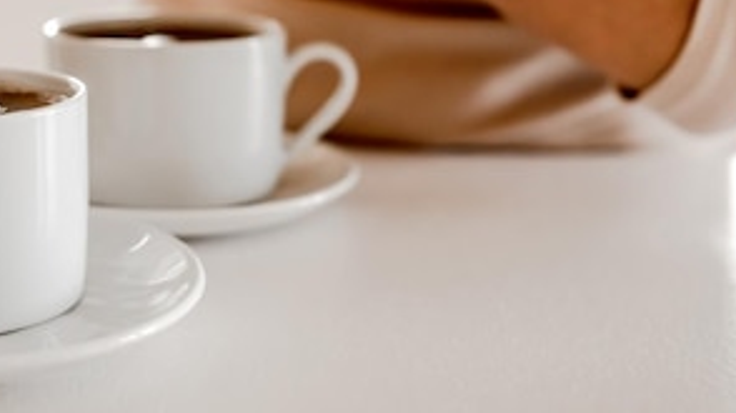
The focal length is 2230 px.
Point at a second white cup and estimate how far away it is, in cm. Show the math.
Position in the image: (191, 103)
Endpoints: (48, 66), (341, 116)
Size in pixels = √((341 - 48)² + (116 - 66)²) = 297 px
Physical size ≈ 10.3 cm
Distance = focal length × physical size / size in pixels = 2230 × 10.3 / 297 = 77.3 cm
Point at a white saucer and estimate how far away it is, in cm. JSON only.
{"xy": [88, 329], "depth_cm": 63.1}
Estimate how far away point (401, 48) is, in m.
0.966
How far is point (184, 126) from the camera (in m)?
0.769
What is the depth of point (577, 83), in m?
0.968
